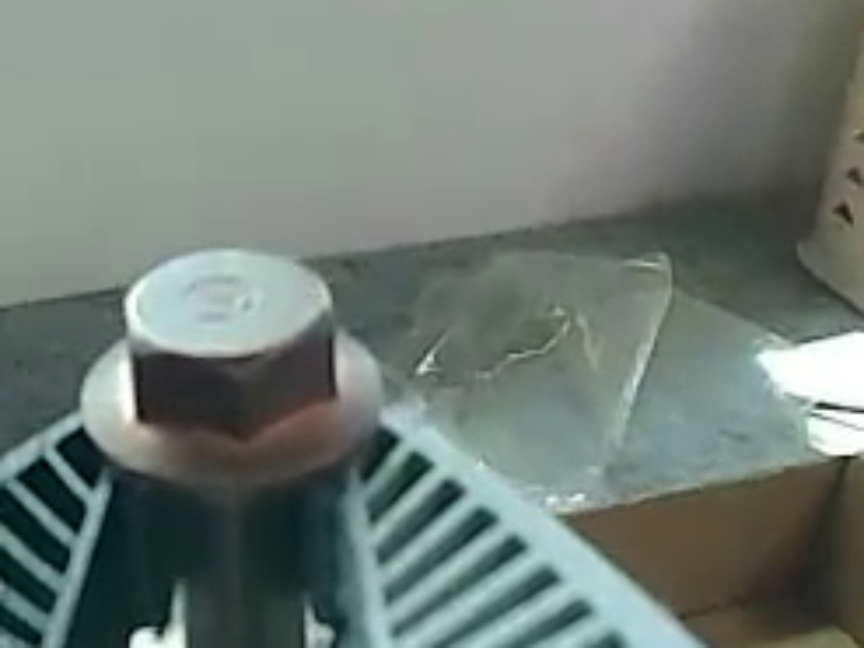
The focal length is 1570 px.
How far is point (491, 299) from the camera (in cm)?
55.8
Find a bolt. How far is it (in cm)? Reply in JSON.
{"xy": [232, 334], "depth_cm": 10.6}
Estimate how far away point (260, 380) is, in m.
0.105
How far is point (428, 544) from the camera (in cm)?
10.4
